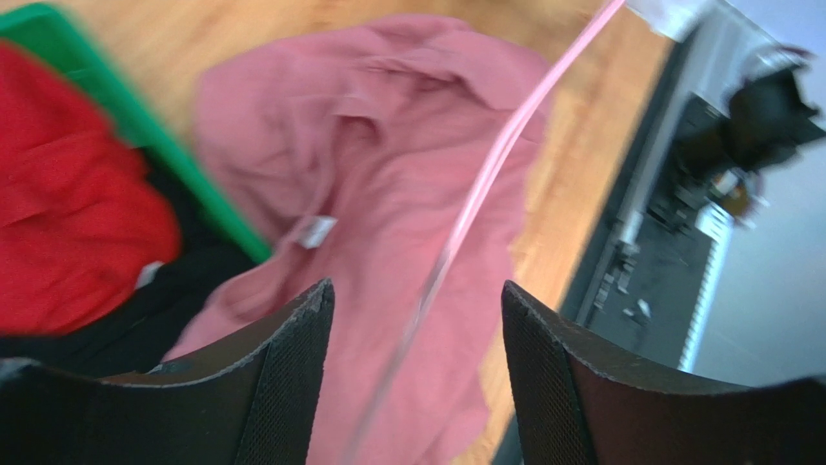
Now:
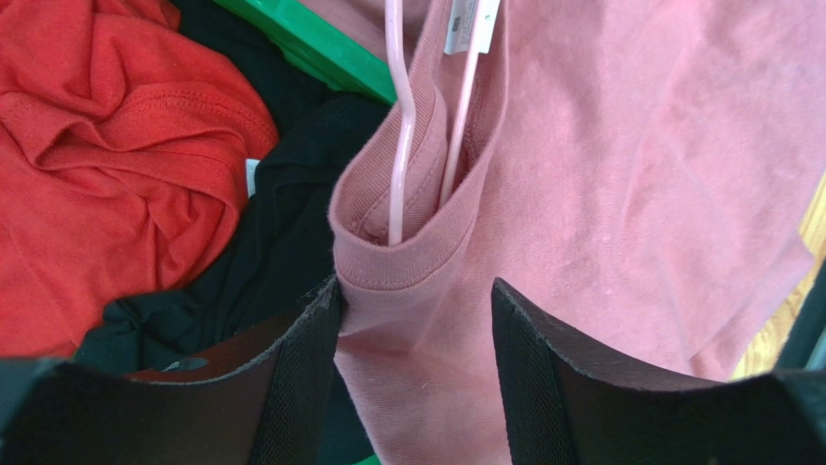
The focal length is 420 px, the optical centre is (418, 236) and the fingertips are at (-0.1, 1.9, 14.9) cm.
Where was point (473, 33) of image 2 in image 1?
[313, 235]
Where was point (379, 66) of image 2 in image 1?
[251, 235]
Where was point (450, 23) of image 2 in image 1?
[305, 227]
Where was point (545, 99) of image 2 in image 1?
[337, 275]
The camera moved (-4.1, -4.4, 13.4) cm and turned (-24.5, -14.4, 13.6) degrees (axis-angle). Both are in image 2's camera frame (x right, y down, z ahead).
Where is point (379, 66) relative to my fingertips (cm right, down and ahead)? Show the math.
In image 1: (251, 235)
Lens distortion: small
Corrected for the turn = (251, 235) rotated by (24.5, 14.4, -13.6) degrees = (340, 80)
Parallax in x = 340 - 379 = -39 px
Pixels from centre = 340 - 418 = -78 px
Depth = (focal length · move right - pixels from centre · move ahead) / parallax = (420 · (-4.1) - (-78) · 13.4) / (-39) = (-1722 - (-1045.2)) / (-39) = -676.8 / (-39) = 17.4 cm
Right of the camera = (x - centre x) · depth / focal length = (379 - 418) · 17.4 / 420 = -1.6 cm
Down from the camera = (y - centre y) · depth / focal length = (66 - 236) · 17.4 / 420 = -7.0 cm
From the fingertips = (right, down, depth) - fingertips = (-1.6, -7.0, 17.4) - (-0.1, 1.9, 14.9) = (-1.5, -8.9, 2.5) cm
If I closed now, would that point be between the fingertips? no
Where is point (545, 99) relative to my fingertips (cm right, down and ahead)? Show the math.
In image 1: (337, 275)
Lens distortion: small
Corrected for the turn = (337, 275) rotated by (24.5, 14.4, -13.6) degrees = (433, 98)
Parallax in x = 433 - 545 = -112 px
Pixels from centre = 433 - 418 = 15 px
Depth = (focal length · move right - pixels from centre · move ahead) / parallax = (420 · (-4.1) - 15 · 13.4) / (-112) = (-1722 - 201) / (-112) = -1923 / (-112) = 17.2 cm
Right of the camera = (x - centre x) · depth / focal length = (545 - 418) · 17.2 / 420 = 5.2 cm
Down from the camera = (y - centre y) · depth / focal length = (99 - 236) · 17.2 / 420 = -5.6 cm
From the fingertips = (right, down, depth) - fingertips = (5.2, -5.6, 17.2) - (-0.1, 1.9, 14.9) = (5.3, -7.5, 2.3) cm
If I closed now, would that point be between the fingertips? no
